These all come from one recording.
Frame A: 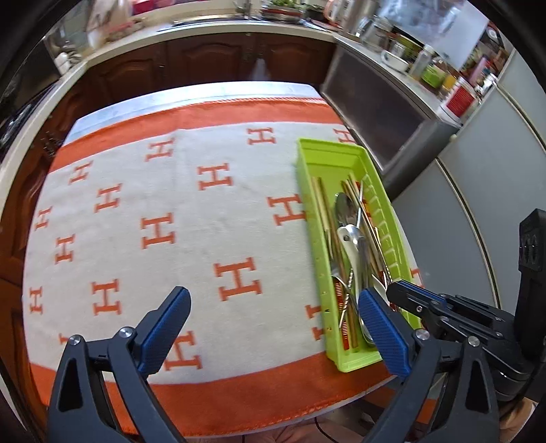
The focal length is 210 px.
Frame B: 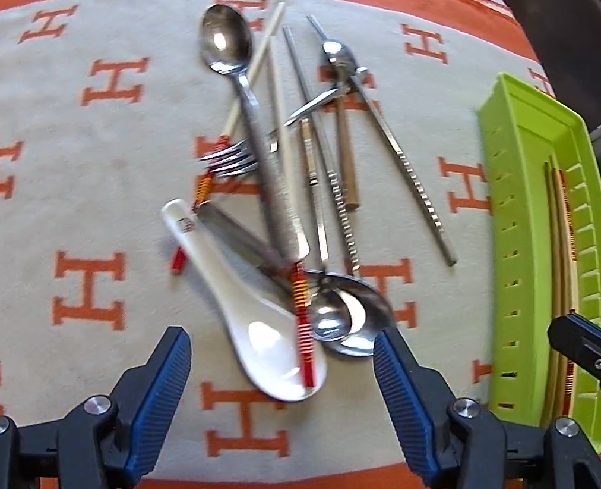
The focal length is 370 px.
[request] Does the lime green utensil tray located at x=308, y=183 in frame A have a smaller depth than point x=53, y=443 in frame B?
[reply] No.
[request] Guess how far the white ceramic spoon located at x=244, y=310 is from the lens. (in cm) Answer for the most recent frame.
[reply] 18.6
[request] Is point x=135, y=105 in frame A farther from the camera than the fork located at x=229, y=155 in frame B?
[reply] Yes.
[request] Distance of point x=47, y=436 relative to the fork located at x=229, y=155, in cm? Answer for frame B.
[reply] 18.1
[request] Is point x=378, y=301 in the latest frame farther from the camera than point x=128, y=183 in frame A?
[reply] No.
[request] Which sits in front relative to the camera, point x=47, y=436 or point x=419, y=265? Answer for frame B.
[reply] point x=47, y=436
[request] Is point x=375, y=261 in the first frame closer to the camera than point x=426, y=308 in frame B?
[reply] No.
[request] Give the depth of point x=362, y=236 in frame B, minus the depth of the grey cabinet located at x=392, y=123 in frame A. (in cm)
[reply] -33.7
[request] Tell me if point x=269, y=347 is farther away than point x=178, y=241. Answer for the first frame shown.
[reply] No.
